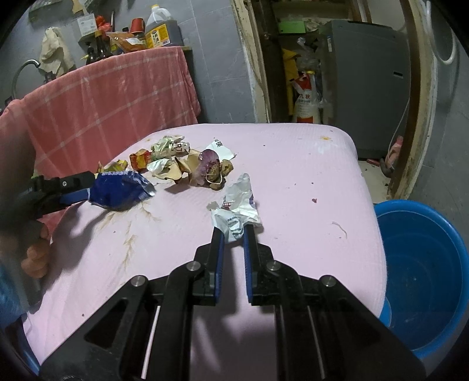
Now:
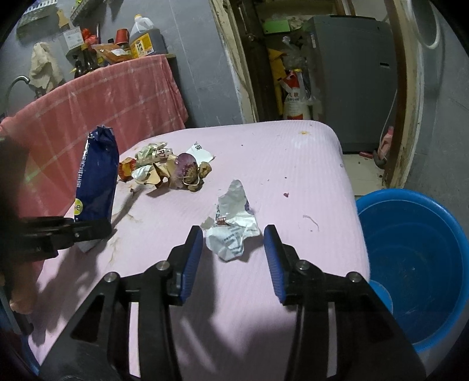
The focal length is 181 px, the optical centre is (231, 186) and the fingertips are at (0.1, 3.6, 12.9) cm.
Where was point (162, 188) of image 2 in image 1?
[181, 184]
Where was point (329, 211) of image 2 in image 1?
[354, 220]
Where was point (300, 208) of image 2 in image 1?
[327, 214]
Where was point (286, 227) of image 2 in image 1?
[314, 232]
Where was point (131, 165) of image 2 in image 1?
[146, 157]
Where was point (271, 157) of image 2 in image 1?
[295, 161]
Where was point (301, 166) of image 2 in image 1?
[326, 172]
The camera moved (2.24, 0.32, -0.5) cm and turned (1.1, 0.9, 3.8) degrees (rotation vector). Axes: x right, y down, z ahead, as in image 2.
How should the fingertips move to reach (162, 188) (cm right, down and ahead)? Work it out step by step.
Same point in image 1: (181, 184)
Lens distortion: too large to triangulate
Estimated depth ≈ 20.4 cm
Right of the camera ≈ -8.2 cm
Down from the camera ≈ 0.2 cm
Offset = (right, down, depth) - fingertips = (-8.2, 0.2, 20.4) - (0.1, 3.6, 12.9) = (-8.3, -3.4, 7.5) cm
Is that point where the fingertips would close? no
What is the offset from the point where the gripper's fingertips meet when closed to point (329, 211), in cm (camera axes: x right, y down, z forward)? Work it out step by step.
Same point in image 1: (354, 220)
Lens distortion: too large to triangulate
Estimated depth ≈ 12.1 cm
Right of the camera ≈ 7.4 cm
Down from the camera ≈ 1.9 cm
Offset = (right, down, depth) - fingertips = (7.4, 1.9, 12.1) - (0.1, 3.6, 12.9) = (7.3, -1.7, -0.8) cm
Is that point where the fingertips would close? no
